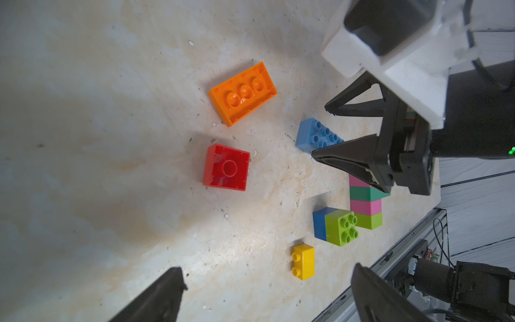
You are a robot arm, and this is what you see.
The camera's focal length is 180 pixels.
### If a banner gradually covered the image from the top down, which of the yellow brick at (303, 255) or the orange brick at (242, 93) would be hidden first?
The orange brick

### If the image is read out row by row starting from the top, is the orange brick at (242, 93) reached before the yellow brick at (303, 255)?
Yes

